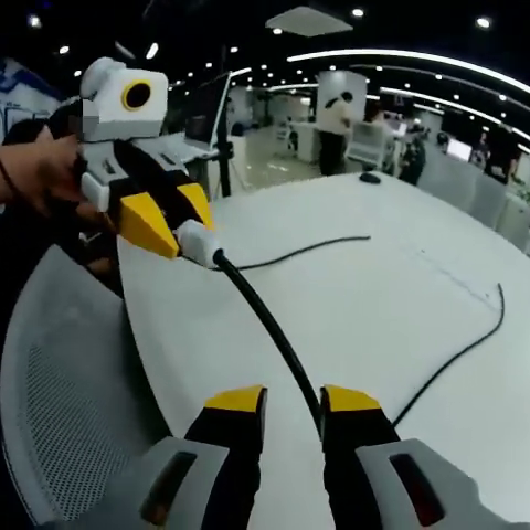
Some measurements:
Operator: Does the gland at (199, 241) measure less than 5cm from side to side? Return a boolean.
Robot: true
